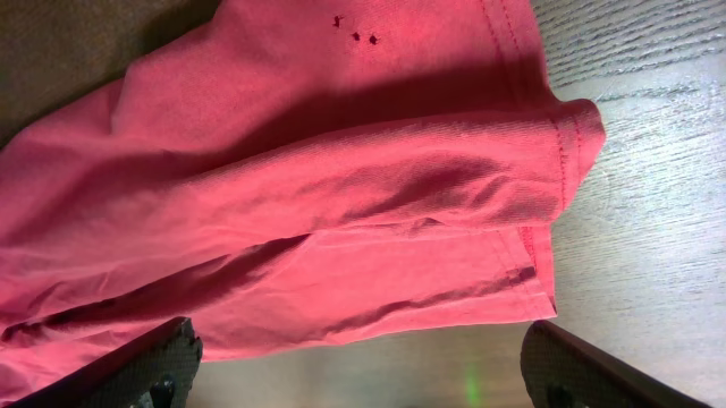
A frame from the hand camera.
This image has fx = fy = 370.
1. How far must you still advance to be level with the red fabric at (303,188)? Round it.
8cm
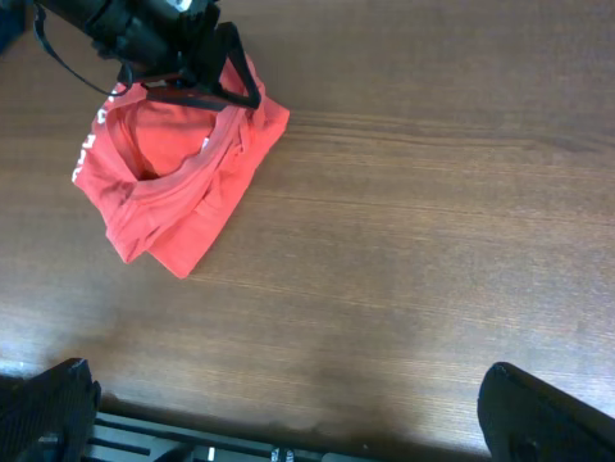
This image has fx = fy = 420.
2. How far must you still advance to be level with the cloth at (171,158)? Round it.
36cm
